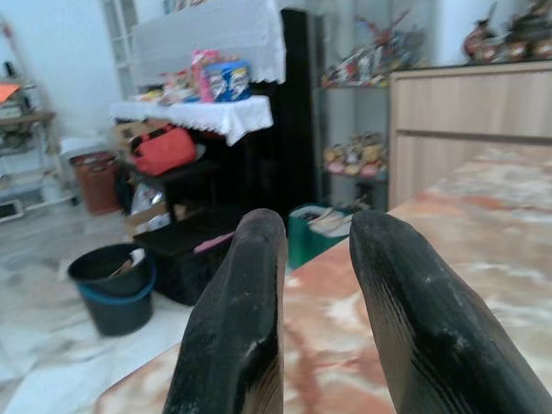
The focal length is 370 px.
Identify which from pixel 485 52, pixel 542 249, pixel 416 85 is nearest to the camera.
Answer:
pixel 542 249

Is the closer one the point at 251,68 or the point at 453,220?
the point at 453,220

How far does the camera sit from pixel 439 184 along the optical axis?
576 millimetres

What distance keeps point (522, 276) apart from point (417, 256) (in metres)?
0.325

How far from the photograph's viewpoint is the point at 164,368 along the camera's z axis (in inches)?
10.16

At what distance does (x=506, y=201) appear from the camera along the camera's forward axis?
0.498 m

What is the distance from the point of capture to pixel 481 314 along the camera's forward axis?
6.3 cm

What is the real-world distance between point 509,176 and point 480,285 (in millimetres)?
400

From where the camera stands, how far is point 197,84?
1.405 meters

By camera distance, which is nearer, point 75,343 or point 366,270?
point 366,270

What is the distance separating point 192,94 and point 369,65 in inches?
27.94

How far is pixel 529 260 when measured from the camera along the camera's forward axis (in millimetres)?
353

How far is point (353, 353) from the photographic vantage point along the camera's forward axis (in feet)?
0.836

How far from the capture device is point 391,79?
931 millimetres

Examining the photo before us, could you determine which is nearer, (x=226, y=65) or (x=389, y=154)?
(x=389, y=154)

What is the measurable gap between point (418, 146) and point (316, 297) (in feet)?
2.399

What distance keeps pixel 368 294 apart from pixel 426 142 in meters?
0.914

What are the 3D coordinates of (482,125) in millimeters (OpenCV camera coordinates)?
(479, -190, 840)

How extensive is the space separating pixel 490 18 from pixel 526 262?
1071 millimetres

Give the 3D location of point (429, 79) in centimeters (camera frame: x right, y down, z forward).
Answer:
(37.1, -30.7, 87.3)

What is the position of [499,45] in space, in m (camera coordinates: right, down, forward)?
(0.651, -0.468, 1.047)

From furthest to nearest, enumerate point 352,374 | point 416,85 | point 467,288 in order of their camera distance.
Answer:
1. point 416,85
2. point 352,374
3. point 467,288

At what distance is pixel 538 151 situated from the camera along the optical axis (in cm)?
80.5
